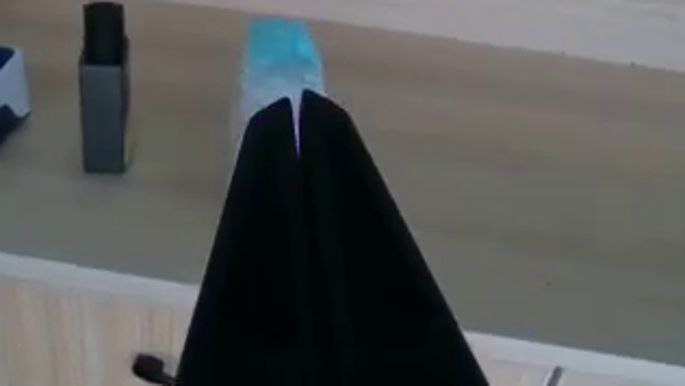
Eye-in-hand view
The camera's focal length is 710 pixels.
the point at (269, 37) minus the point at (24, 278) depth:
79 mm
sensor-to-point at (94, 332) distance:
459 mm
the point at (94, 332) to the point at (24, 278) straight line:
58 mm
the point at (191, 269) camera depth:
467 mm
